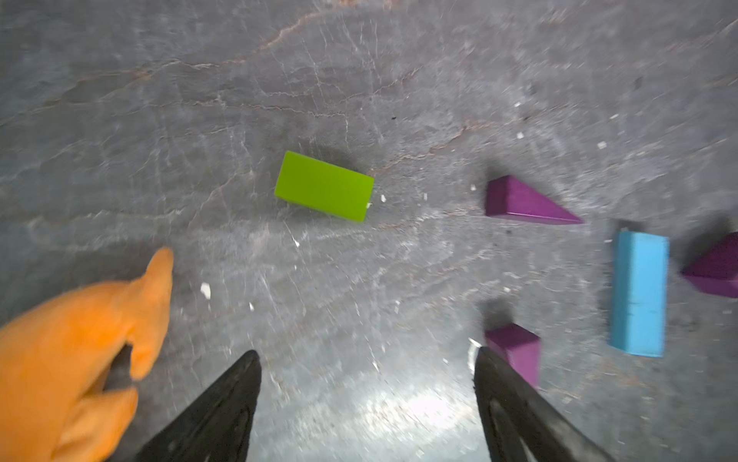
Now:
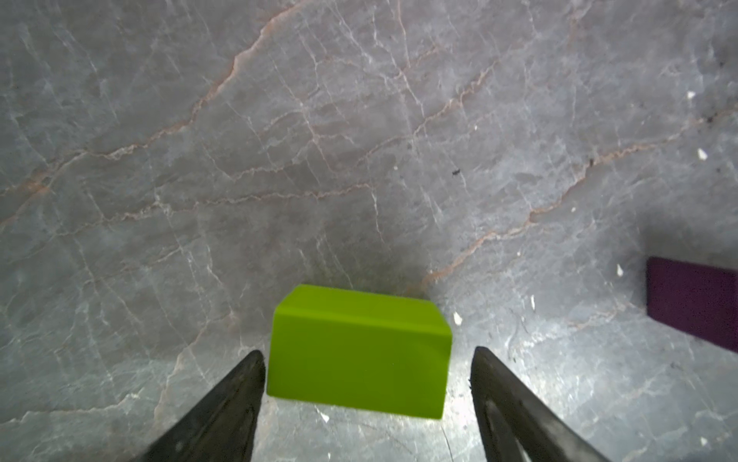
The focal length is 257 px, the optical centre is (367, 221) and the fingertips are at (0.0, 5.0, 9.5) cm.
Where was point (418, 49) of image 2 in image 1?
[383, 50]
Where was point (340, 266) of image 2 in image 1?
[321, 156]
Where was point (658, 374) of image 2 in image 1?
[487, 247]
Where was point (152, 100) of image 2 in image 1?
[227, 41]
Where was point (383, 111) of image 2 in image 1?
[359, 77]
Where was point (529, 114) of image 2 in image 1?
[436, 96]
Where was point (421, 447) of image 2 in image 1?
[350, 270]
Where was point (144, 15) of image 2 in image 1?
out of view
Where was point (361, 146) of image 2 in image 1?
[344, 93]
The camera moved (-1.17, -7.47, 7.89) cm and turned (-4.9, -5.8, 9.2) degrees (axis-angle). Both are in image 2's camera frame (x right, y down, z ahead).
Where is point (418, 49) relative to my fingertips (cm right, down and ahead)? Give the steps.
Same point in image 1: (383, 50)
Lens distortion: small, but non-square pixels can throw off triangulation
Depth by eye ≈ 10.8 cm
Right of the camera ≈ 2.1 cm
Down from the camera ≈ -6.8 cm
Offset = (right, down, depth) − fingertips = (2.1, -6.8, 10.8) − (0.0, 5.0, 9.5) = (2.1, -11.8, 1.3) cm
Between the fingers? no
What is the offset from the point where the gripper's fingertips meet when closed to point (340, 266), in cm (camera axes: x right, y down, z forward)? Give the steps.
Same point in image 1: (321, 156)
Lens distortion: small
Corrected for the turn = (321, 156) rotated by (4.9, 5.8, -9.2) degrees = (335, 140)
Shift in y = 140 − 266 = -126 px
Pixels from centre = 140 − 221 = -81 px
Depth = (focal length × move down − pixels from centre × move ahead) / shift = (257 × (-7.47) − (-81) × 7.89) / (-126) = (-1919.79 − (-639.09)) / (-126) = -1280.7 / (-126) = 10.2 cm
Right of the camera = (x − centre x) × depth / focal length = (340 − 367) × 10.2 / 257 = -1.1 cm
Down from the camera = (y − centre y) × depth / focal length = (266 − 221) × 10.2 / 257 = 1.8 cm
Offset = (right, down, depth) − fingertips = (-1.1, 1.8, 10.2) − (0.0, 5.0, 9.5) = (-1.1, -3.2, 0.7) cm
Between the fingers? no
